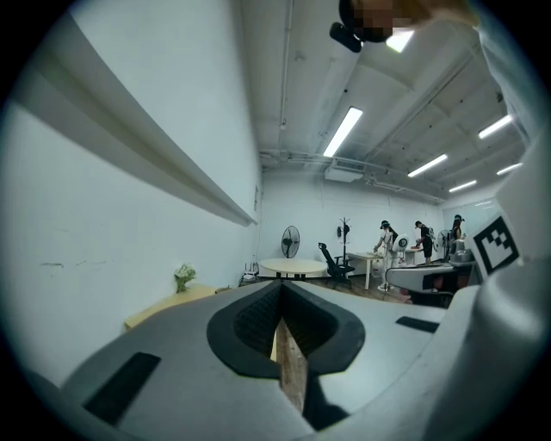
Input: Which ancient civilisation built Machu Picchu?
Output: The Inca
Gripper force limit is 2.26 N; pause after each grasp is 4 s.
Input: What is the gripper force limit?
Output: 2.26 N
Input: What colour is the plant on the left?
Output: Green
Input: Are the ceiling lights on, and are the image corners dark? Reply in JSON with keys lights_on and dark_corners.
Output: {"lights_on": true, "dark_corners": true}
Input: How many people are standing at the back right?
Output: Three
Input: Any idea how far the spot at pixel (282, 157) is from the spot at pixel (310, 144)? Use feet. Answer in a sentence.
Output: In the real scene, the spot at pixel (282, 157) and the spot at pixel (310, 144) are separated by 2.4 ft, point to point.
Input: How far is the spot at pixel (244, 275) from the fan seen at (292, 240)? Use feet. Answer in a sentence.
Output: The actual distance between the spot at pixel (244, 275) and the fan seen at (292, 240) is close to 4.5 ft.
